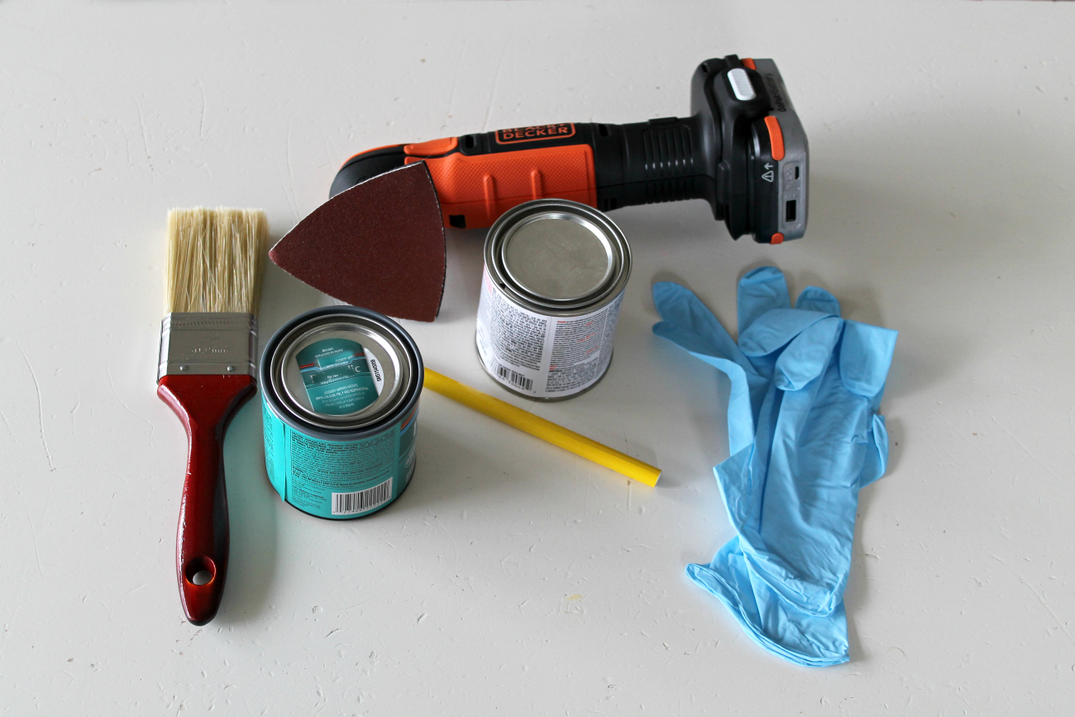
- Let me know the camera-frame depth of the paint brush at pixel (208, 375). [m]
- roughly 0.72 m
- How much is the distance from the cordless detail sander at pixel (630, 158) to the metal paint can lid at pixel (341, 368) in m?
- roughly 0.21 m
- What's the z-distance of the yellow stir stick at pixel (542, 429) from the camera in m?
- roughly 0.74 m
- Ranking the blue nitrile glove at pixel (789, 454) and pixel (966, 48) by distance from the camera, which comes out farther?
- pixel (966, 48)
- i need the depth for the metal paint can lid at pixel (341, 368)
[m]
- roughly 0.67 m
